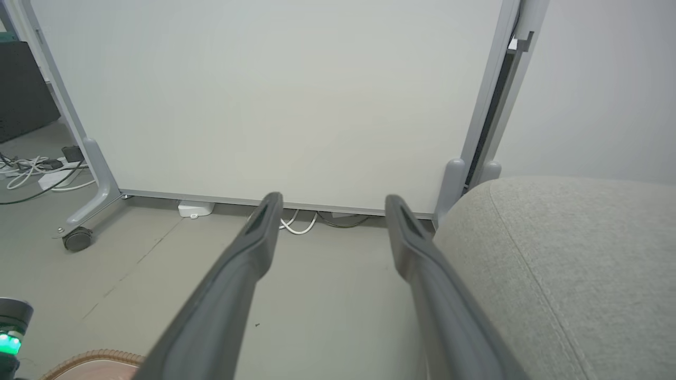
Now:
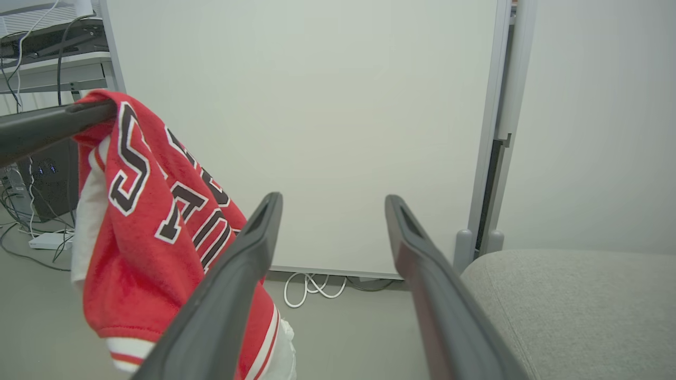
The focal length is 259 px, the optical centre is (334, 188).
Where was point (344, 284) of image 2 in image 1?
[314, 220]
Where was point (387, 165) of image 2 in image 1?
[369, 71]
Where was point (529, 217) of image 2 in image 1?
[535, 146]
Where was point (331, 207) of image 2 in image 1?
[298, 126]
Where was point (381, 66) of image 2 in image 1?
out of view
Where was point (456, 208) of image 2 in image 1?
[450, 132]
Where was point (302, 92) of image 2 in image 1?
out of view
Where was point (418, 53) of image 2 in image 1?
out of view
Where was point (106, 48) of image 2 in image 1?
out of view
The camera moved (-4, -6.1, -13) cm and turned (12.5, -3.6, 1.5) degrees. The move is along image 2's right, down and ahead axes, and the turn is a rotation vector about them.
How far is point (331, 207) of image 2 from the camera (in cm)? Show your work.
Match in image 1: (298, 126)
Lens distortion: small
With the camera's turn undone = (298, 126) rotated by (-12.5, 3.6, -1.5) degrees = (314, 185)
Disparity in y = 185 - 207 = -22 px
Pixels from centre = 185 - 188 = -3 px
Depth = (focal length * move down - pixels from centre * move ahead) / disparity = (259 * (-6.1) - (-3) * (-13)) / (-22) = (-1579.9 - 39) / (-22) = -1618.9 / (-22) = 73.6 cm
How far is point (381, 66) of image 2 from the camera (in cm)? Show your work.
Match in image 1: out of view, so can't triangulate
Estimated depth ~ 59.6 cm
